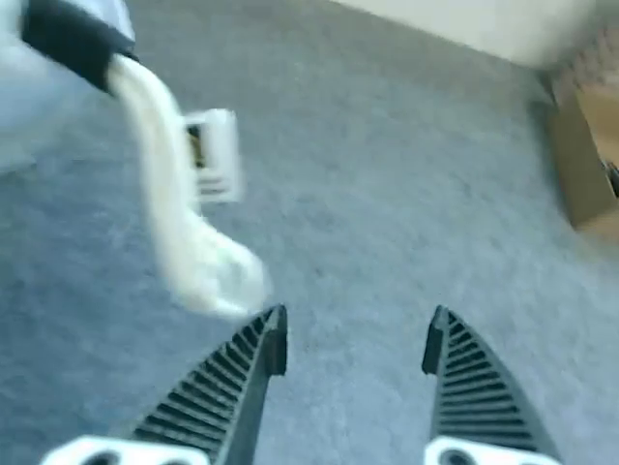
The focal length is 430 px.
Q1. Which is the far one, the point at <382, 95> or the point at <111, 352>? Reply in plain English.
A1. I'd go with the point at <382, 95>.

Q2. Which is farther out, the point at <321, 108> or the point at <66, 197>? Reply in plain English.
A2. The point at <321, 108> is further away.

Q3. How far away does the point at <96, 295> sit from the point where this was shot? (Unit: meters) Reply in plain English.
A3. Its depth is about 0.262 m.

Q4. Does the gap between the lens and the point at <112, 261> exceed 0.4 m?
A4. No.

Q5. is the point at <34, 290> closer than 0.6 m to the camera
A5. Yes.

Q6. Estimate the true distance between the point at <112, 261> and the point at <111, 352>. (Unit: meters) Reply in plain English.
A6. Somewhere around 0.056 m.

